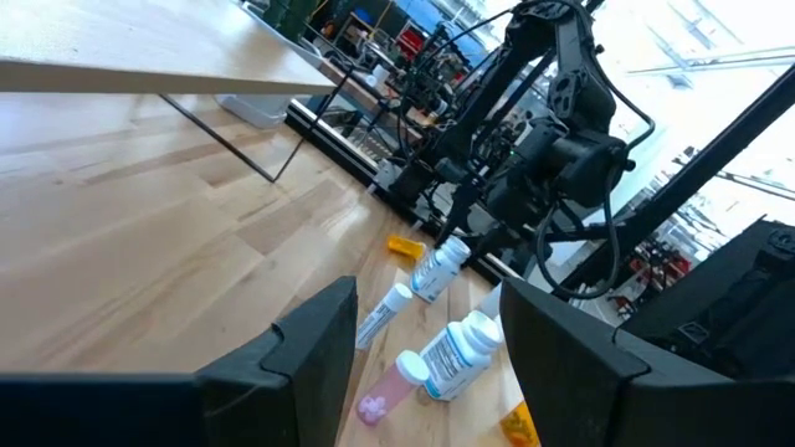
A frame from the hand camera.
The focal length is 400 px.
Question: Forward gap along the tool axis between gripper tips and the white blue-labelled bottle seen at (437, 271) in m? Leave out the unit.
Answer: 0.378

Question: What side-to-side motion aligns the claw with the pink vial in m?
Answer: left: 0.006

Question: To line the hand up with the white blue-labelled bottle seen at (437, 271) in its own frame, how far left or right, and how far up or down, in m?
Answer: right: 0.037 / down: 0.178

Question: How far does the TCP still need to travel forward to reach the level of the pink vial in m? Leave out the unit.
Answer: 0.137

